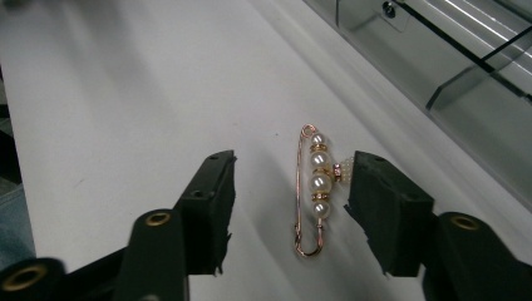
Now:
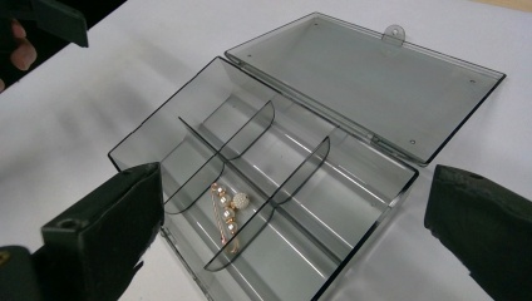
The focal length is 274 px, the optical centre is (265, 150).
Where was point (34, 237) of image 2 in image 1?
[103, 47]
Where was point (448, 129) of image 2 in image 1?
out of view
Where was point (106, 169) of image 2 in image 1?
out of view
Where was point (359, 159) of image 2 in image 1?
out of view
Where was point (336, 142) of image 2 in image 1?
out of view
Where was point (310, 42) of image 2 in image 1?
out of view
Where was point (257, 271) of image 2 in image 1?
[490, 129]
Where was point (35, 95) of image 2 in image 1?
out of view
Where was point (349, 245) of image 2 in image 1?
out of view
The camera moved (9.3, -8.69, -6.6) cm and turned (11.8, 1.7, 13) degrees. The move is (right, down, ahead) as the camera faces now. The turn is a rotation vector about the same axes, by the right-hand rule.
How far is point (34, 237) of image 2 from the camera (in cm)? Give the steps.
Match in image 1: (103, 47)
Lens distortion: small
Corrected for the turn = (103, 47) rotated by (-11.8, -1.7, -13) degrees = (86, 144)
Parallax in y = 144 - 237 = -93 px
Pixels from centre = 144 - 150 = -6 px
Depth = (focal length * move down - pixels from centre * move ahead) / parallax = (274 * (-8.69) - (-6) * (-6.6)) / (-93) = (-2381.06 - 39.6) / (-93) = -2420.66 / (-93) = 26.0 cm
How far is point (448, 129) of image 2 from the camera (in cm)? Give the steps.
Match in image 1: out of view, so can't triangulate
Estimated depth: about 19.3 cm
